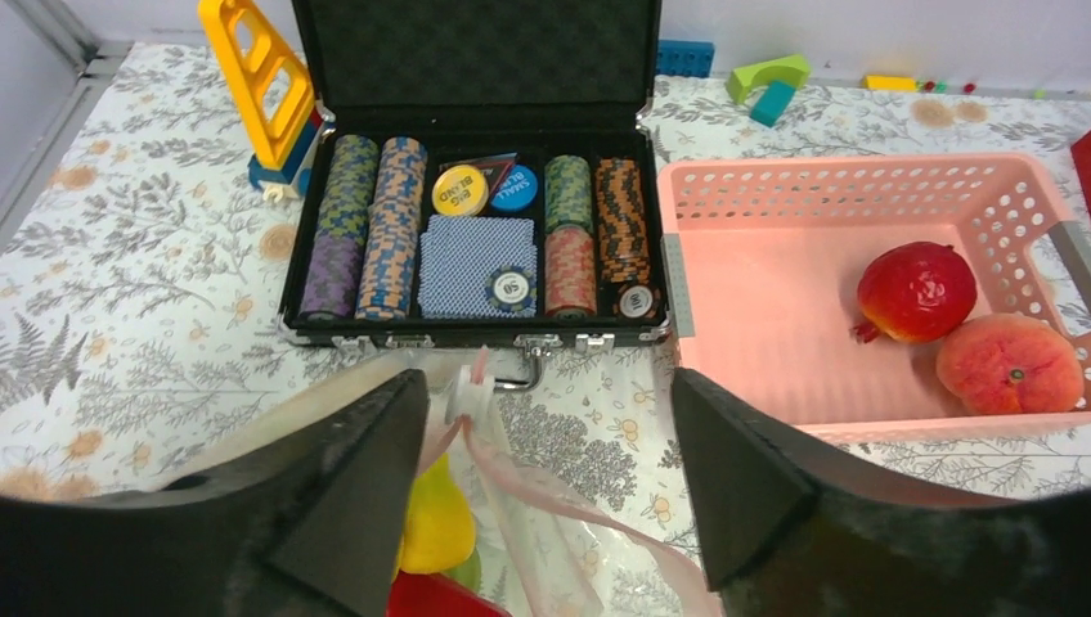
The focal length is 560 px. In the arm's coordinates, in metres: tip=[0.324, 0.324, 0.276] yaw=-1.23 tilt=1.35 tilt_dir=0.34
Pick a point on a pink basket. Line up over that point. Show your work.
Pink basket: pixel (779, 225)
Spot straight below the gripper: (561, 518)
Error right in the image ≈ 0.194 m
Error up in the image ≈ 0.241 m
Image right, in the arm's axes = (cos(yaw), sin(yaw)) = (cos(-1.23), sin(-1.23)) = (0.334, -0.942)
Image up, in the arm's axes = (-sin(yaw), cos(yaw)) = (0.942, 0.334)
Move = error right * image right + error up * image up = 0.194 * (0.334, -0.942) + 0.241 * (0.942, 0.334) = (0.292, -0.102) m
Goal = tip + move = (0.324, 0.324) + (0.292, -0.102) = (0.616, 0.222) m
Length of the move = sqrt(0.292^2 + (-0.102)^2) = 0.309 m
Lined up before moving (within 0.02 m)? 0.309 >= 0.02, so no
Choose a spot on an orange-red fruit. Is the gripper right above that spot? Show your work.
Orange-red fruit: pixel (919, 283)
Spot straight below the gripper: (561, 518)
Error right in the image ≈ 0.256 m
Error up in the image ≈ 0.147 m
Image right, in the arm's axes = (cos(yaw), sin(yaw)) = (cos(-1.23), sin(-1.23)) = (0.334, -0.942)
Image up, in the arm's axes = (-sin(yaw), cos(yaw)) = (0.942, 0.334)
Move = error right * image right + error up * image up = 0.256 * (0.334, -0.942) + 0.147 * (0.942, 0.334) = (0.224, -0.192) m
Goal = tip + move = (0.324, 0.324) + (0.224, -0.192) = (0.548, 0.132) m
Length of the move = sqrt(0.224^2 + (-0.192)^2) = 0.295 m
Lined up (within 0.02 m)? 0.295 >= 0.02, so no
